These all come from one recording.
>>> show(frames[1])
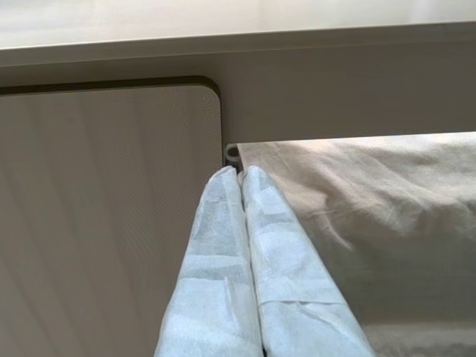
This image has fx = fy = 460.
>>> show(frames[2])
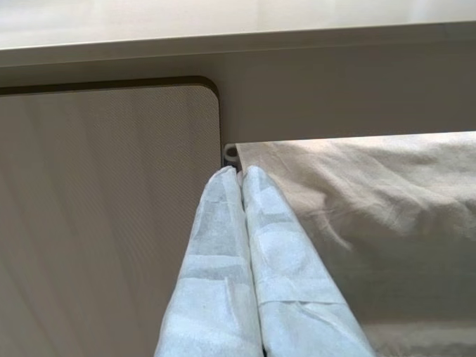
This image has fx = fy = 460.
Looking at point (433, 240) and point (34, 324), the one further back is point (433, 240).
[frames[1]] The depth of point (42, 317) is 56 centimetres.
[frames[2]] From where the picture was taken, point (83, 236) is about 47 centimetres away.
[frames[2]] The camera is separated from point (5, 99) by 37 centimetres.
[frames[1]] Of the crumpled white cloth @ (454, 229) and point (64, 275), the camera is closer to point (64, 275).
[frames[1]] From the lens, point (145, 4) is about 41 centimetres away.
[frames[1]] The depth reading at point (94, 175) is 42 centimetres.
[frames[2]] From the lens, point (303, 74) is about 39 centimetres away.
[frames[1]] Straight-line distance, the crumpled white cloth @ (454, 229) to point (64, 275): 55 centimetres.
